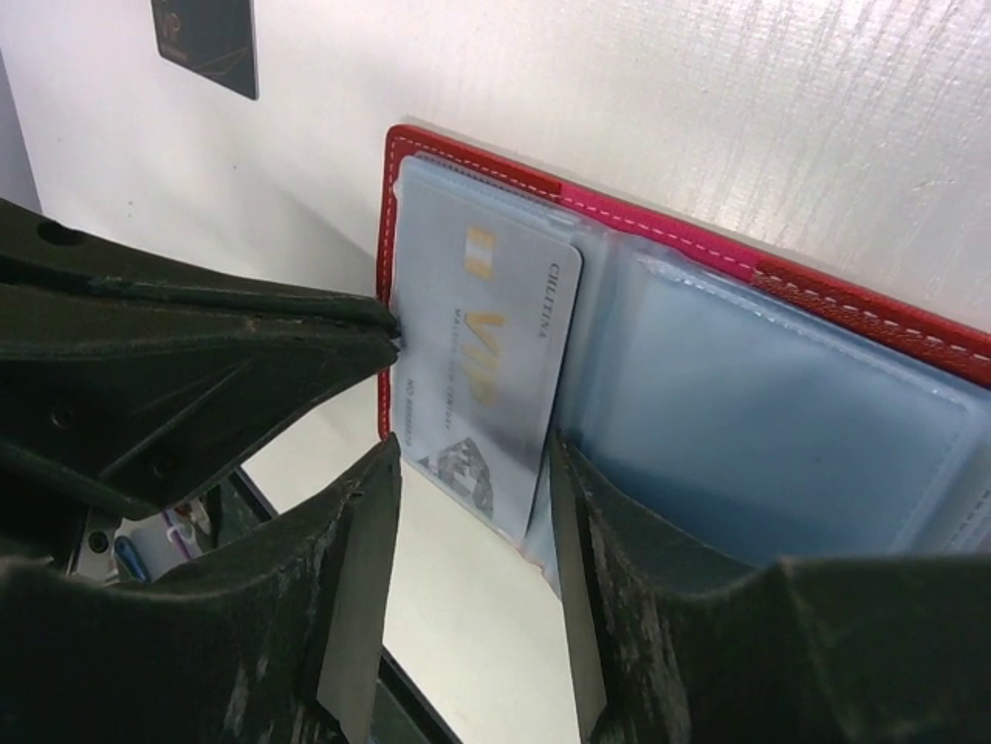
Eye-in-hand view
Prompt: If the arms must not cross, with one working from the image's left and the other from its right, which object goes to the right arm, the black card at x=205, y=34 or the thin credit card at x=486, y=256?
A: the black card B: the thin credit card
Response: B

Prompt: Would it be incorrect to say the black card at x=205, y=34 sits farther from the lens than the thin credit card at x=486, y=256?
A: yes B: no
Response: B

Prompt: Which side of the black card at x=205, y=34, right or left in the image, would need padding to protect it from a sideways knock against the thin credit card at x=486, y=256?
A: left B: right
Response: B

